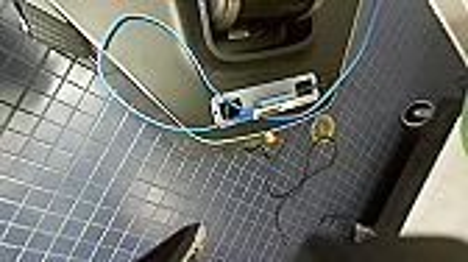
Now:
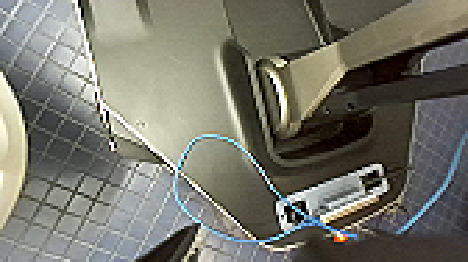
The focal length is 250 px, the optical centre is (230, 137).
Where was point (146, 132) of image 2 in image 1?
[61, 0]
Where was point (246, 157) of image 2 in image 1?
[182, 47]
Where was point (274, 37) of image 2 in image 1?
out of view
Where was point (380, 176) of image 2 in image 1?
[312, 85]
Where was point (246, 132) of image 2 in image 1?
[183, 18]
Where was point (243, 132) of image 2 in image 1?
[179, 18]
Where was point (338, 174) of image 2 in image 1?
[274, 78]
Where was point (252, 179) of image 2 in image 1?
[187, 72]
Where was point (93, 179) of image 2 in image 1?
[12, 84]
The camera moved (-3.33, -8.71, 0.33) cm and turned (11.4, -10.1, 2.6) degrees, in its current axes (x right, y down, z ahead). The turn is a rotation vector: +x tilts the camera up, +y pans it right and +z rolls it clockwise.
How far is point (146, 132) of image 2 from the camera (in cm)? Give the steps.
Match in image 1: (61, 0)
Lens distortion: small
Corrected for the turn = (61, 0) rotated by (-11.4, 10.1, -2.6) degrees = (125, 74)
Disparity in y = 74 - 132 = -58 px
Pixels from centre = 74 - 137 = -63 px
Depth = (focal length * move down - pixels from centre * move ahead) / disparity = (250 * (-8.71) - (-63) * 0.33) / (-58) = (-2177.5 - (-20.79)) / (-58) = -2156.71 / (-58) = 37.2 cm
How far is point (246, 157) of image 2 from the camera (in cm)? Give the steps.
Match in image 1: (182, 47)
Lens distortion: small
Corrected for the turn = (182, 47) rotated by (-11.4, 10.1, -2.6) degrees = (225, 102)
Disparity in y = 102 - 157 = -55 px
Pixels from centre = 102 - 137 = -35 px
Depth = (focal length * move down - pixels from centre * move ahead) / disparity = (250 * (-8.71) - (-35) * 0.33) / (-55) = (-2177.5 - (-11.55)) / (-55) = -2165.95 / (-55) = 39.4 cm
